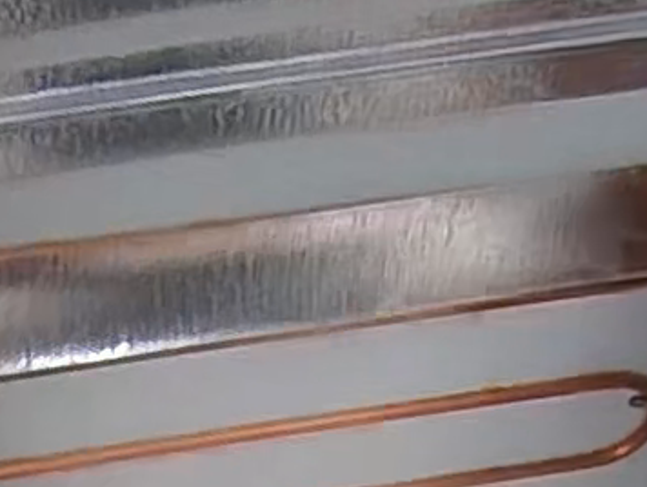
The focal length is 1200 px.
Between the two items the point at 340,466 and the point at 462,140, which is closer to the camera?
the point at 462,140

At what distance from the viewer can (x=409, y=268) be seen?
1.665 feet

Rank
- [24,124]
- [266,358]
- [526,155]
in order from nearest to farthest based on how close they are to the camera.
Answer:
[24,124]
[526,155]
[266,358]

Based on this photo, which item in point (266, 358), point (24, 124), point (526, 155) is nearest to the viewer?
point (24, 124)

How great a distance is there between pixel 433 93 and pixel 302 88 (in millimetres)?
52

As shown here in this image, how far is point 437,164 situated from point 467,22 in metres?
0.059

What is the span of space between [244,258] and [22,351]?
98 millimetres

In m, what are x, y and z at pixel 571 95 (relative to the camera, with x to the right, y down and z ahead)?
(0.100, -0.060, 0.500)

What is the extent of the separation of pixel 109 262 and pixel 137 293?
0.057ft

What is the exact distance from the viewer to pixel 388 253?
19.77 inches

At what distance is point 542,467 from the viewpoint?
674mm

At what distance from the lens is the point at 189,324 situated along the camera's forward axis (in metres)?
0.494

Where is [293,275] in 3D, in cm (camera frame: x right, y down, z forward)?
(-1.2, 1.3, 49.3)

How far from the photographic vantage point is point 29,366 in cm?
48.1

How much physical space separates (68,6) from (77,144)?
0.191 ft

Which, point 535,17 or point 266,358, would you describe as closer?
point 535,17

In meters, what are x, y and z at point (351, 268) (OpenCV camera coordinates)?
(0.011, 0.010, 0.498)

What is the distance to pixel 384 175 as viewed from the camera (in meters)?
0.490

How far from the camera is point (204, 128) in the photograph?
1.540 ft

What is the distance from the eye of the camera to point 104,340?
48.7cm

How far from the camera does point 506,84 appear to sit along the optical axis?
490 mm

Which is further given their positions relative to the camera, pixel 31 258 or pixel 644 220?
pixel 644 220

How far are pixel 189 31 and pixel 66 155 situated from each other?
7.0cm
